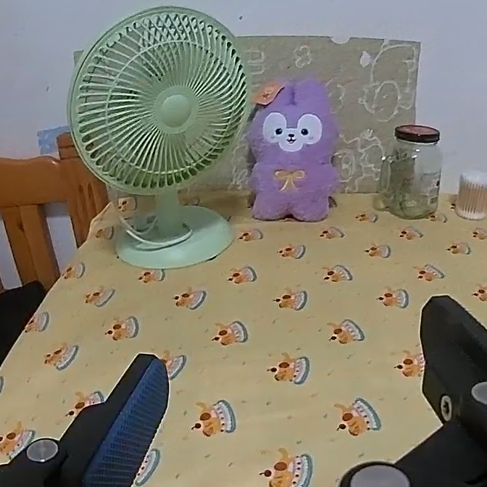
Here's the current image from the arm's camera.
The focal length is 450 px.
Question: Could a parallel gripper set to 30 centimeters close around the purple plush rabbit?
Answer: Yes.

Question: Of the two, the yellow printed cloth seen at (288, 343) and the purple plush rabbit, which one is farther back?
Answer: The purple plush rabbit.

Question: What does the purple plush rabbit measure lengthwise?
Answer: 21.8 centimeters.

